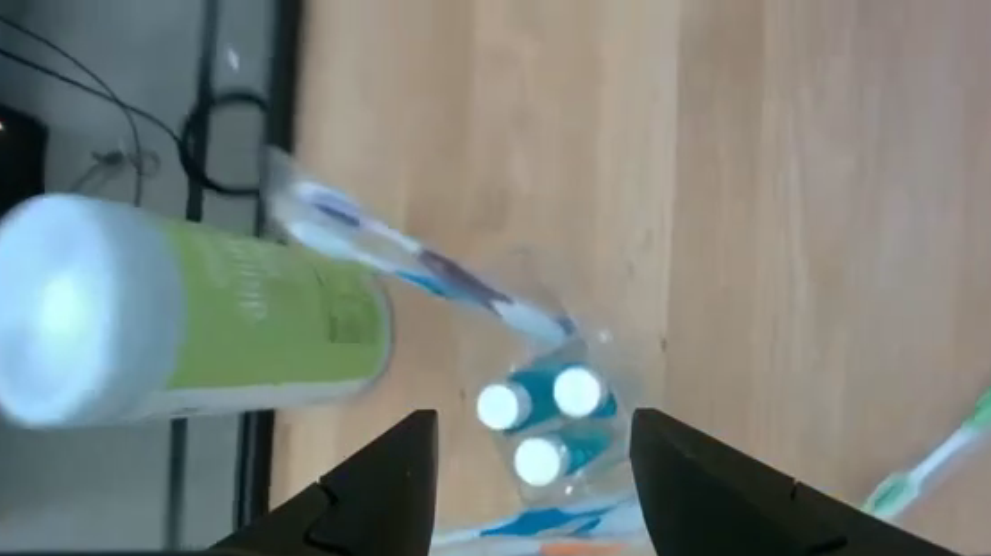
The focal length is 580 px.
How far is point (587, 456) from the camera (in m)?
0.318
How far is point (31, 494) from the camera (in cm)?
204.4
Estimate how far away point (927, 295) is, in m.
0.293
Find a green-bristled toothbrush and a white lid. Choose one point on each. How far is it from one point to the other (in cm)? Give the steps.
Green-bristled toothbrush: pixel (906, 485), depth ≈ 28.5 cm
White lid: pixel (539, 465), depth ≈ 27.4 cm
Gap across the image ≈ 18.4 cm
Depth gap = 28.5 - 27.4 = 1.1 cm
Distance = √(gap across the image² + depth gap²) = √(18.4² + 1.1²) = 18.4 cm
